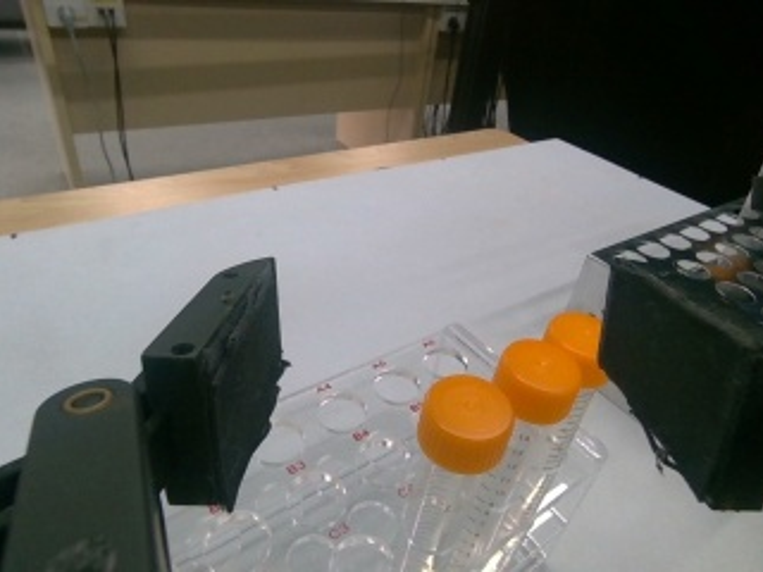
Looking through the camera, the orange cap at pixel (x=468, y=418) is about 0.113 m away.
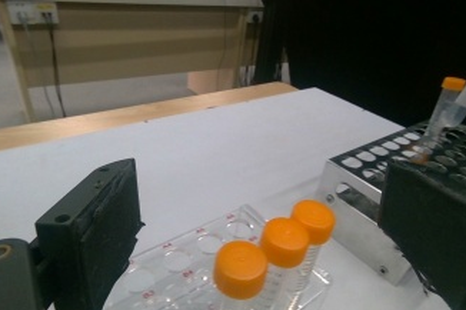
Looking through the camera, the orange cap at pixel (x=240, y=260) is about 0.119 m away.
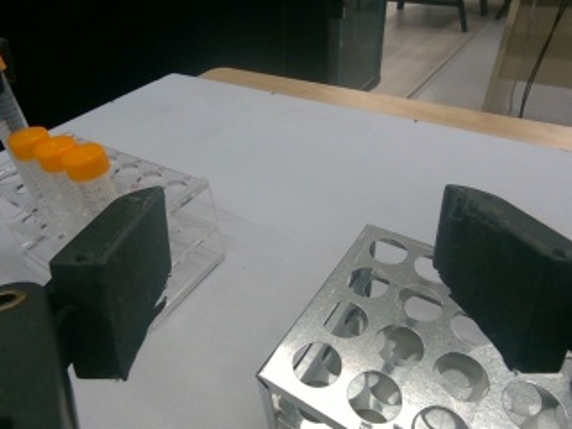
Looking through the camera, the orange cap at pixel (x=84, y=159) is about 0.187 m away.
